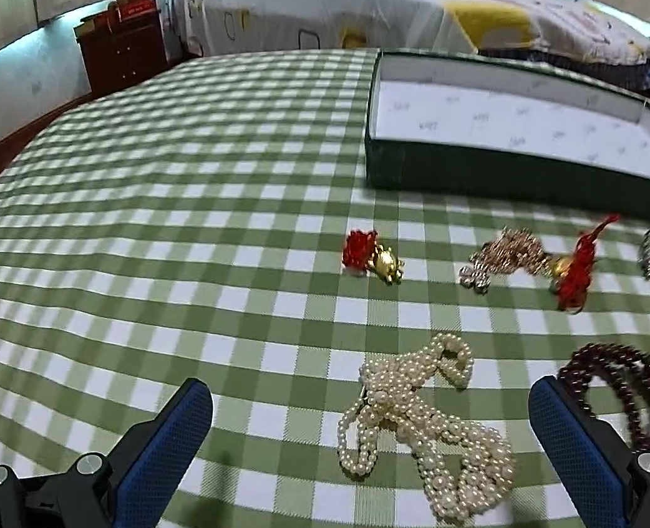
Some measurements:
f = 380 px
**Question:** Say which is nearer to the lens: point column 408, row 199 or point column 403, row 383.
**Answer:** Point column 403, row 383.

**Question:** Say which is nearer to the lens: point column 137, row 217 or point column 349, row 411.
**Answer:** Point column 349, row 411.

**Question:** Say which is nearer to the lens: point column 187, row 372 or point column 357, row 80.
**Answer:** Point column 187, row 372.

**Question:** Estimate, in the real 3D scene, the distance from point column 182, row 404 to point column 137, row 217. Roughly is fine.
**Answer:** 18 centimeters.

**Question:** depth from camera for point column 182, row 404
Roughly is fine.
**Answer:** 10 centimeters.

